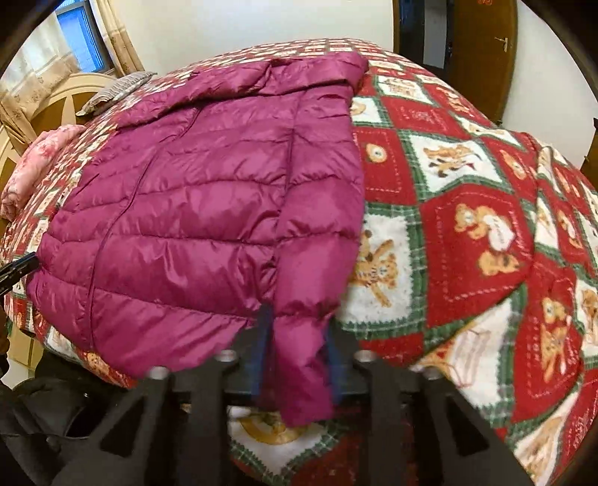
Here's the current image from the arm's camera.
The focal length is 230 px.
Checking: how far is the surface at (351, 202) from my camera right now (centimetres)?
13.2

How much distance lies between the surface at (251, 169) and the surface at (361, 99), point to point (centimetres)?
17.6

The surface at (361, 99) is further than the surface at (251, 169) by how much (centimetres)?
5.5

